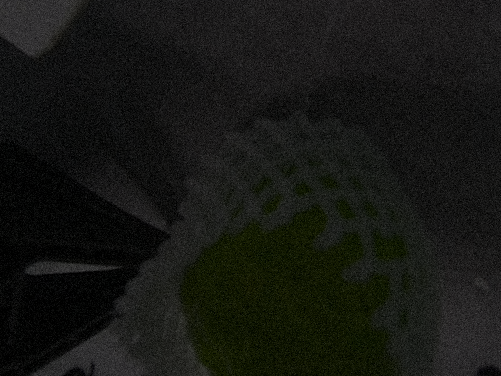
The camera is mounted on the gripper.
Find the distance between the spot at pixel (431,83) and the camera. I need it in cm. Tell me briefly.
14.0 centimeters, roughly.
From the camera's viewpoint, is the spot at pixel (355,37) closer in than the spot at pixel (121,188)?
yes
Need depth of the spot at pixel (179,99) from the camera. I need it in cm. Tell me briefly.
The camera is 15.8 centimeters from the spot at pixel (179,99).
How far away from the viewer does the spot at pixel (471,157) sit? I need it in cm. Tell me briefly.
About 14.2 centimeters from the camera.
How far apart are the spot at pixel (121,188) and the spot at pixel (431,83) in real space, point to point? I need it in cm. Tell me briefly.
Straight line: 13.2 centimeters.
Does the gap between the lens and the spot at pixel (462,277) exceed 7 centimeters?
yes
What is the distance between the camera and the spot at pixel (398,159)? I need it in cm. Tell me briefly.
Its depth is about 14.7 centimeters.
